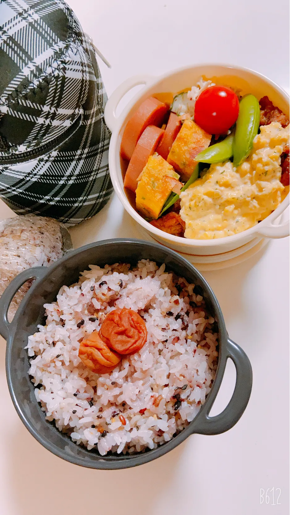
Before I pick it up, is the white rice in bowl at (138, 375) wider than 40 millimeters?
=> yep
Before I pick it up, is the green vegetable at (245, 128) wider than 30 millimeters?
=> nope
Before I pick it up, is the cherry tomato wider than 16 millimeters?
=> yep
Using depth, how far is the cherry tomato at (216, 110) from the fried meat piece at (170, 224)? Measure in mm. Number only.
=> 70
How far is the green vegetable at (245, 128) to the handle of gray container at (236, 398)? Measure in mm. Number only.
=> 147
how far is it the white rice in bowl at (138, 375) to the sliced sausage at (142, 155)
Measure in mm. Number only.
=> 125
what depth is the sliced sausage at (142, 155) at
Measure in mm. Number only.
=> 270
